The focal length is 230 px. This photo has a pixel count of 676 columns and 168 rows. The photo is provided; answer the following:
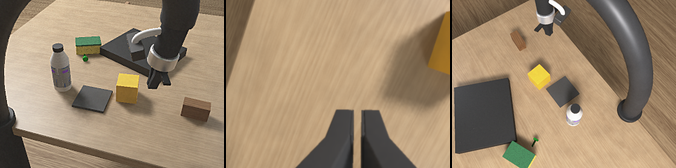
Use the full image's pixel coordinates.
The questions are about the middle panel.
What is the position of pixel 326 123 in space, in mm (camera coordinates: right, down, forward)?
(-13, 44, 253)

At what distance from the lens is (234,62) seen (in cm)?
23.8

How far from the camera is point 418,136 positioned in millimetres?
259

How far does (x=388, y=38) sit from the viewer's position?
0.23 metres

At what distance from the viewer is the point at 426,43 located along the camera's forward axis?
23.6cm

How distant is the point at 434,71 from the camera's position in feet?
0.80

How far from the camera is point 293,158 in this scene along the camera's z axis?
261 mm

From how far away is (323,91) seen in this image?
0.805 ft

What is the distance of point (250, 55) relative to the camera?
0.776 ft

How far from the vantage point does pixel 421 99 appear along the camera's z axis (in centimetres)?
24.9
